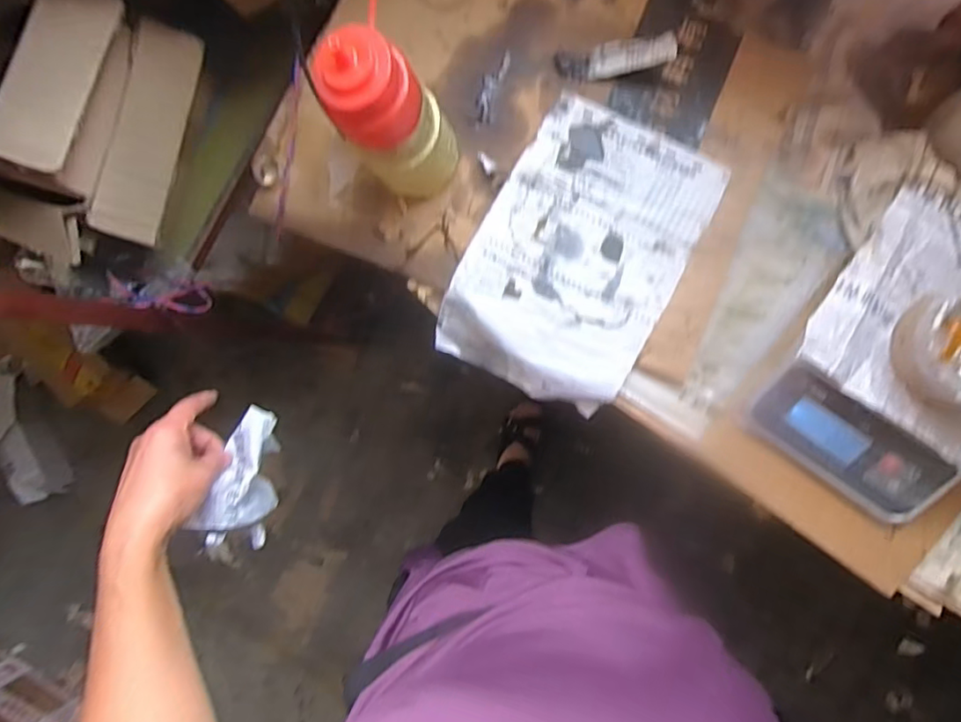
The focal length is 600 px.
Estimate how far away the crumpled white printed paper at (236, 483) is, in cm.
54.4
